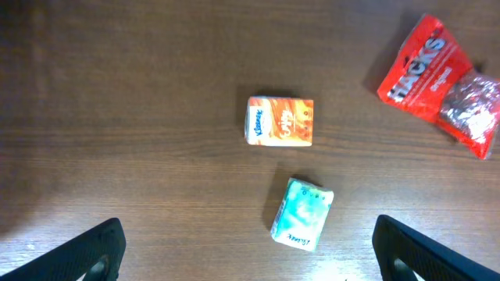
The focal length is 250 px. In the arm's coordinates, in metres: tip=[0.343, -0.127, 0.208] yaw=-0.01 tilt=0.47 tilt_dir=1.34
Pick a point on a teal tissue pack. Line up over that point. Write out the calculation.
Teal tissue pack: at (306, 204)
Going straight down, the gripper lands at: (229, 168)
Offset right in the image ~ 0.087 m
Offset up in the image ~ -0.039 m
Image right, in the arm's axes = (cos(yaw), sin(yaw)) = (cos(-0.01), sin(-0.01)) = (1.000, -0.010)
Image up, in the arm's axes = (-sin(yaw), cos(yaw)) = (0.010, 1.000)
Move = offset right * image right + offset up * image up = 0.087 * (1.000, -0.010) + (-0.039) * (0.010, 1.000) = (0.087, -0.040) m
Goal = tip + move = (0.343, -0.127) + (0.087, -0.040) = (0.430, -0.167) m
Distance to move = sqrt(0.087**2 + (-0.040)**2) = 0.096 m
Lined up before the move (within 0.02 m)? 0.096 >= 0.02, so no
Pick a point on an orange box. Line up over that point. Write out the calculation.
Orange box: at (278, 121)
Going straight down, the gripper lands at: (229, 168)
Offset right in the image ~ 0.053 m
Offset up in the image ~ 0.057 m
Image right, in the arm's axes = (cos(yaw), sin(yaw)) = (cos(-0.01), sin(-0.01)) = (1.000, -0.010)
Image up, in the arm's axes = (-sin(yaw), cos(yaw)) = (0.010, 1.000)
Move = offset right * image right + offset up * image up = 0.053 * (1.000, -0.010) + 0.057 * (0.010, 1.000) = (0.054, 0.056) m
Goal = tip + move = (0.343, -0.127) + (0.054, 0.056) = (0.397, -0.071) m
Distance to move = sqrt(0.054**2 + 0.056**2) = 0.078 m
Lined up before the move (within 0.02 m)? 0.078 >= 0.02, so no
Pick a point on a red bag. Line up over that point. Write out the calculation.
Red bag: at (433, 86)
Going straight down, the gripper lands at: (229, 168)
Offset right in the image ~ 0.240 m
Offset up in the image ~ 0.100 m
Image right, in the arm's axes = (cos(yaw), sin(yaw)) = (cos(-0.01), sin(-0.01)) = (1.000, -0.010)
Image up, in the arm's axes = (-sin(yaw), cos(yaw)) = (0.010, 1.000)
Move = offset right * image right + offset up * image up = 0.240 * (1.000, -0.010) + 0.100 * (0.010, 1.000) = (0.241, 0.098) m
Goal = tip + move = (0.343, -0.127) + (0.241, 0.098) = (0.584, -0.029) m
Distance to move = sqrt(0.241**2 + 0.098**2) = 0.260 m
Lined up before the move (within 0.02 m)? 0.260 >= 0.02, so no
